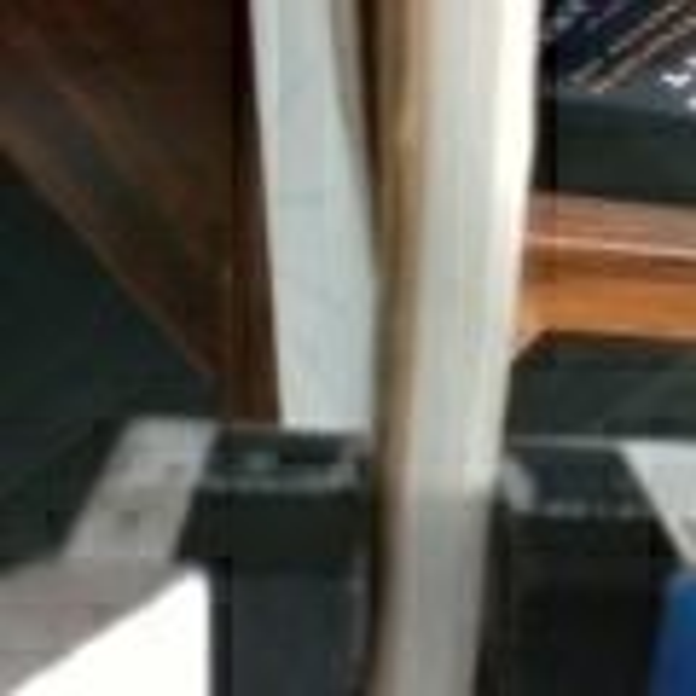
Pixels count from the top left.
### Pixel (194, 43) closer than pixel (542, 287)?
Nope.

### Does pixel (130, 182) appear deeper in the image than pixel (623, 101)?
Nope.

### What's the length of the vector from pixel (49, 113) to pixel (640, 304)? Tell me briefly.
233 mm

### I want to know how far pixel (246, 379) is from the camera. Tell me briefly.
I'd estimate 261 mm.

